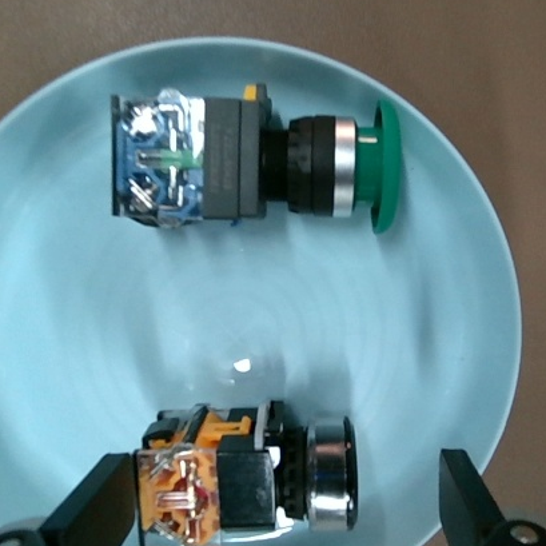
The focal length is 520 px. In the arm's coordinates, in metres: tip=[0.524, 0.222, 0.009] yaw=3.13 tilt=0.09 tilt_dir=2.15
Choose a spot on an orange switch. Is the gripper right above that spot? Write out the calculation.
Orange switch: pixel (240, 479)
Spot straight below the gripper: (289, 461)
Offset right in the image ~ -0.014 m
Offset up in the image ~ 0.002 m
Image right, in the arm's axes = (cos(yaw), sin(yaw)) = (cos(3.13), sin(3.13)) = (-1.000, 0.012)
Image up, in the arm's axes = (-sin(yaw), cos(yaw)) = (-0.012, -1.000)
Move = offset right * image right + offset up * image up = -0.014 * (-1.000, 0.012) + 0.002 * (-0.012, -1.000) = (0.014, -0.002) m
Target = tip + move = (0.524, 0.222) + (0.014, -0.002) = (0.538, 0.220) m
Distance to move = sqrt(0.014**2 + (-0.002)**2) = 0.014 m
Lined up (within 0.02 m)? 0.014 < 0.02, so yes
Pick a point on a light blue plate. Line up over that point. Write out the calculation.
Light blue plate: pixel (11, 326)
Spot straight below the gripper: (289, 461)
Offset right in the image ~ -0.091 m
Offset up in the image ~ 0.043 m
Image right, in the arm's axes = (cos(yaw), sin(yaw)) = (cos(3.13), sin(3.13)) = (-1.000, 0.012)
Image up, in the arm's axes = (-sin(yaw), cos(yaw)) = (-0.012, -1.000)
Move = offset right * image right + offset up * image up = -0.091 * (-1.000, 0.012) + 0.043 * (-0.012, -1.000) = (0.090, -0.044) m
Target = tip + move = (0.524, 0.222) + (0.090, -0.044) = (0.614, 0.178) m
Distance to move = sqrt(0.090**2 + (-0.044)**2) = 0.100 m
Lined up before the move (within 0.02 m)? 0.100 >= 0.02, so no
